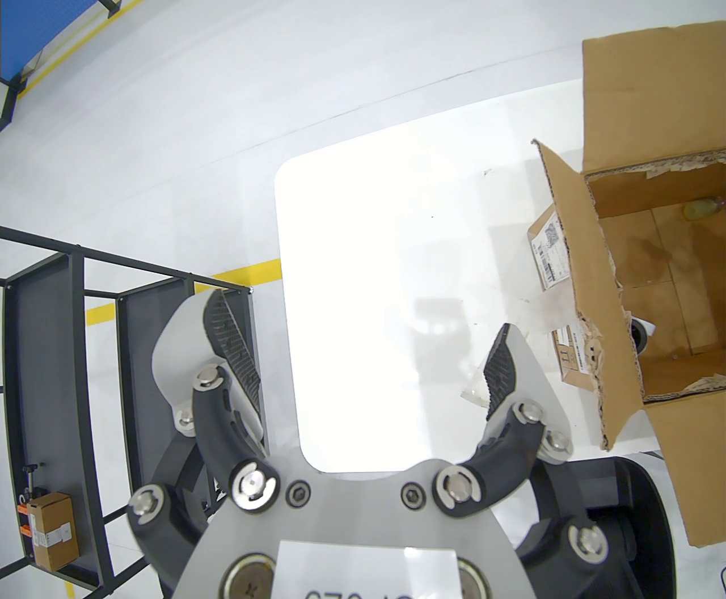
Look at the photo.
Q1. Camera-to-surface at <200, 207> range?
[A] 0.9 meters [B] 2.1 meters [C] 1.4 meters
A1. C

Q2. Is the dark metal shelf rack at <67, 340> less than 0.24 meters away from where the picture was taken?
[A] No [B] Yes
A2. A

Q3. From this vantage point, how far off is the surface at <360, 21>?
[A] 0.6 meters [B] 2.6 meters [C] 5.3 meters [D] 1.3 meters
A3. D

Q4. From where this photo was taken, how far away is the surface at <516, 33>?
[A] 1.1 meters [B] 2.1 meters [C] 0.6 meters [D] 0.3 meters
A4. A

